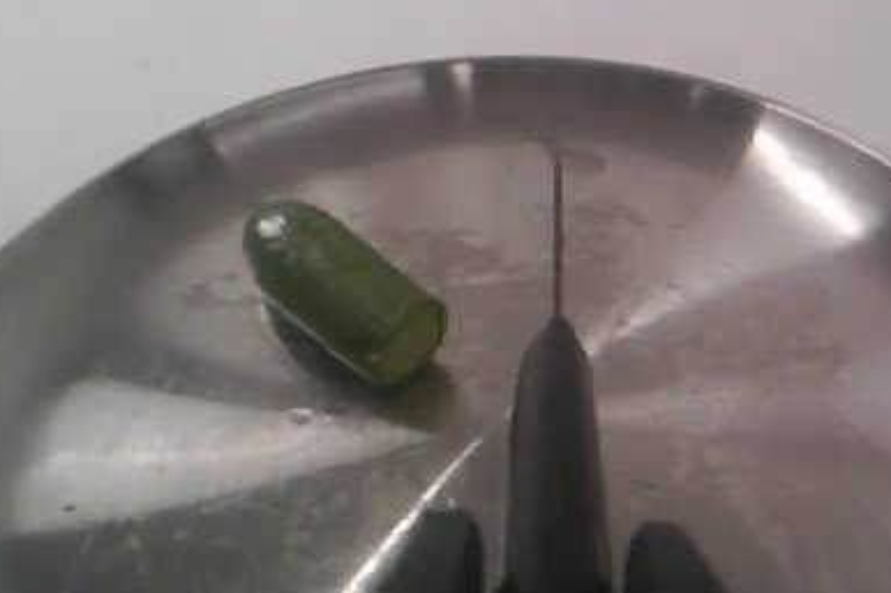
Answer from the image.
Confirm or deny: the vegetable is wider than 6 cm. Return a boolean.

False

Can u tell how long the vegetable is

~5.6 cm

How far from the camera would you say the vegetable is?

~25.5 cm

